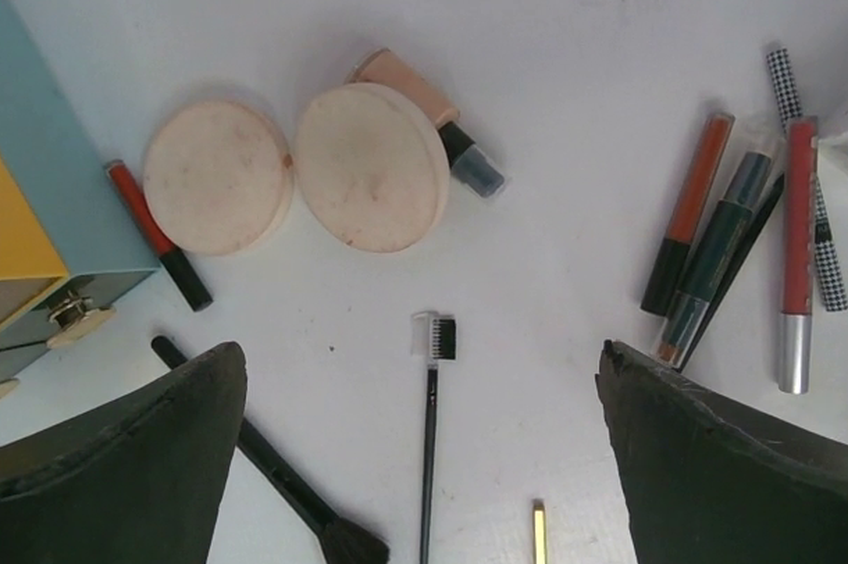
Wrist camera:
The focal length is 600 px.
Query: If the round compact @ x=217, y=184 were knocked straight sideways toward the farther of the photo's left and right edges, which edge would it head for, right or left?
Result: right
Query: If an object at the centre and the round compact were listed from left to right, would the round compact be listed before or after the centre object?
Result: before
